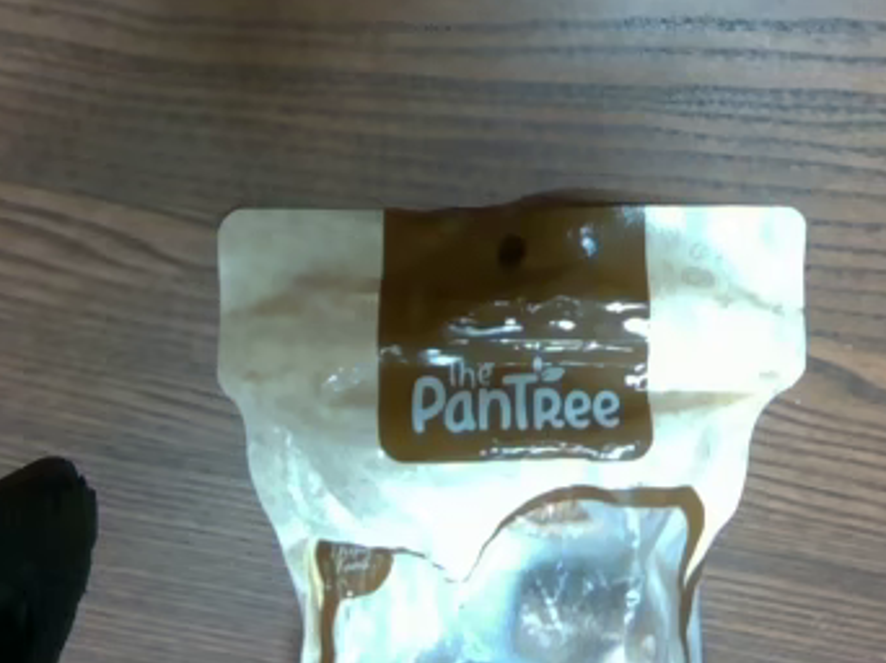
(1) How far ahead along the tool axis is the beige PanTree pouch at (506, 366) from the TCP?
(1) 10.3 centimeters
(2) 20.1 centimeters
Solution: (1) 10.3 centimeters
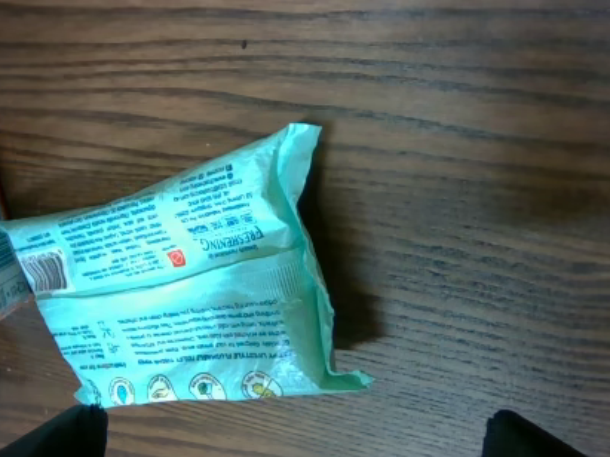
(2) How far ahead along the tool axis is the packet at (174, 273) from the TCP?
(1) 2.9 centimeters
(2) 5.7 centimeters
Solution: (2) 5.7 centimeters
